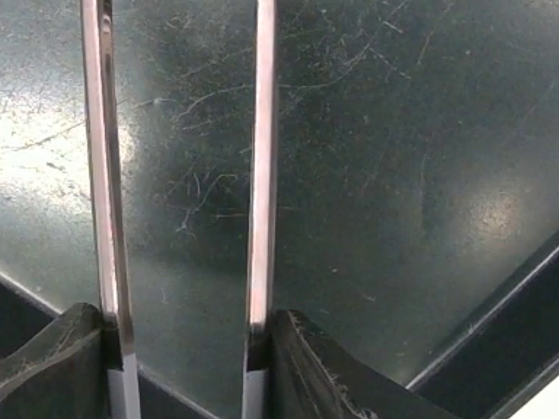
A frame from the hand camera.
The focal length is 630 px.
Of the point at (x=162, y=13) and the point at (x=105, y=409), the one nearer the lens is the point at (x=105, y=409).
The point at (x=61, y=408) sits 3.1 inches from the camera.
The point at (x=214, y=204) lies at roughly 7.7 inches from the camera.
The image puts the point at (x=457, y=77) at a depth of 7.5 inches.
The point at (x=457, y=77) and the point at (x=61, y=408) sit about 5.9 inches from each other.
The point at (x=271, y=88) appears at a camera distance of 7.3 inches.
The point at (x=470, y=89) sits 7.6 inches from the camera.
